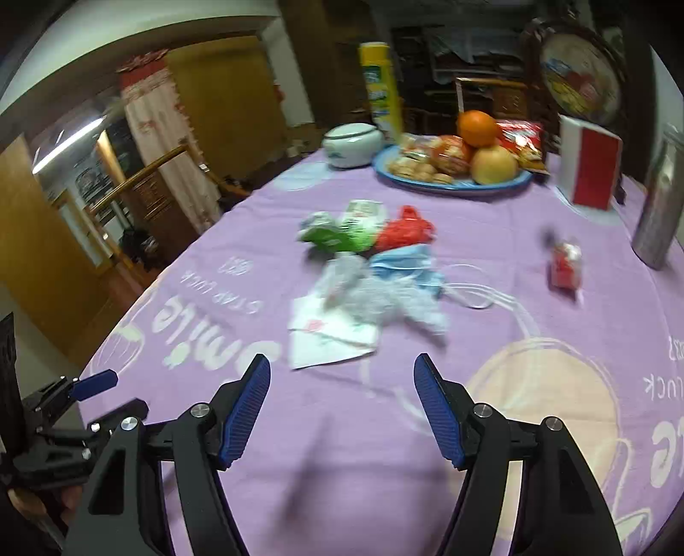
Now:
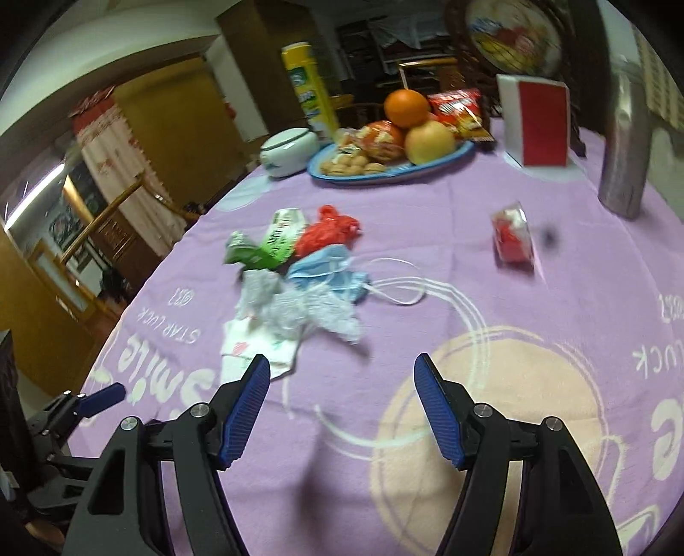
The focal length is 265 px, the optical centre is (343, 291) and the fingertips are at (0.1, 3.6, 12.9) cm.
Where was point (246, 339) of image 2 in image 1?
[321, 318]
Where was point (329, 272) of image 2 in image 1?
[416, 267]
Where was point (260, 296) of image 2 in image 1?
[351, 278]
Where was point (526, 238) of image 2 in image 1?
[577, 270]
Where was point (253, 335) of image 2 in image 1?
[329, 314]
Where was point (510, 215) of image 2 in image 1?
[567, 248]
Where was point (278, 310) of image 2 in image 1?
[366, 294]
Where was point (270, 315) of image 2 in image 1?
[356, 298]
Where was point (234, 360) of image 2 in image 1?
[307, 336]
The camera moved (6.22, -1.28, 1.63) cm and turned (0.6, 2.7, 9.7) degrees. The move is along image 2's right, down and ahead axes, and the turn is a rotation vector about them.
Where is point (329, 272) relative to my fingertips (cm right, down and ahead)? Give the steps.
Same point in image 1: (416, 267)
Lens distortion: small
Corrected for the turn = (416, 267) rotated by (-0.6, -2.7, -9.7) degrees = (398, 259)
Parallax in x = 398 - 329 = 69 px
Pixels from centre = 398 - 343 = 55 px
Depth = (focal length * move right - pixels from centre * move ahead) / parallax = (265 * 6.22 - 55 * 1.63) / 69 = (1648.3 - 89.65) / 69 = 1558.65 / 69 = 22.6 cm
Right of the camera = (x - centre x) * depth / focal length = (329 - 343) * 22.6 / 265 = -1.2 cm
Down from the camera = (y - centre y) * depth / focal length = (272 - 291) * 22.6 / 265 = -1.6 cm
Offset = (right, down, depth) - fingertips = (-1.2, -1.6, 22.6) - (0.1, 3.6, 12.9) = (-1.3, -5.2, 9.7) cm
Is that point where the fingertips would close? no
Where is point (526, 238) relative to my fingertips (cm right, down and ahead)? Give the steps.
Same point in image 1: (577, 270)
Lens distortion: too large to triangulate
Depth ≈ 16.7 cm
Right of the camera ≈ 14.2 cm
Down from the camera ≈ -4.1 cm
Offset = (right, down, depth) - fingertips = (14.2, -4.1, 16.7) - (0.1, 3.6, 12.9) = (14.1, -7.7, 3.8) cm
Is that point where the fingertips would close? no
